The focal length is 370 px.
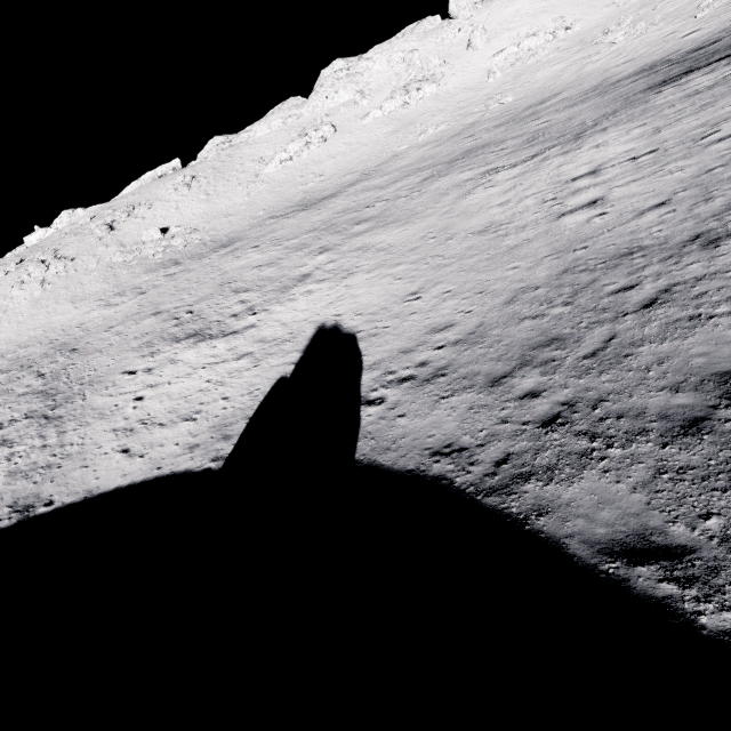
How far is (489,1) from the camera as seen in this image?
188 ft

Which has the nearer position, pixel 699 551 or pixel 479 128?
pixel 699 551

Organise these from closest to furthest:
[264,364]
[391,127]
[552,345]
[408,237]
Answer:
[552,345] → [264,364] → [408,237] → [391,127]

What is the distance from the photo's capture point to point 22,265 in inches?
1880

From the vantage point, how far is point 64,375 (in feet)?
78.4

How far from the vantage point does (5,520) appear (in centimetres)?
1411

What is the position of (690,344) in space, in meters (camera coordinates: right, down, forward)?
(6.62, -0.43, 7.45)

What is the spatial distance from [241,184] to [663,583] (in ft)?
190

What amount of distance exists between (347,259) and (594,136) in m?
14.7

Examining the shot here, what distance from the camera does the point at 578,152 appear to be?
18641 mm

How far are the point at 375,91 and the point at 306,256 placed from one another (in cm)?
4735

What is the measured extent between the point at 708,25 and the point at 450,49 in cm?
3472

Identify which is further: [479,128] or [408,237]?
[479,128]

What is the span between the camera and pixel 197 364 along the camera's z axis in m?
19.8

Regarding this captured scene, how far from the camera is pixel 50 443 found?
1786cm

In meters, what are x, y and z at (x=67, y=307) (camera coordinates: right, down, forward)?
(-30.88, -5.99, 37.94)

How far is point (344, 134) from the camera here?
52781 millimetres

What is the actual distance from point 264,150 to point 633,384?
208 ft

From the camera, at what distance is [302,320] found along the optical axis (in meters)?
19.5

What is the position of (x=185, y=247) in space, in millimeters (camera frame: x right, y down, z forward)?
(-20656, -13574, 41969)

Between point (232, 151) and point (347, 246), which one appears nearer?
point (347, 246)

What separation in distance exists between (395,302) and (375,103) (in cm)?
5314

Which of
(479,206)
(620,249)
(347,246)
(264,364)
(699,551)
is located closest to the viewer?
(699,551)
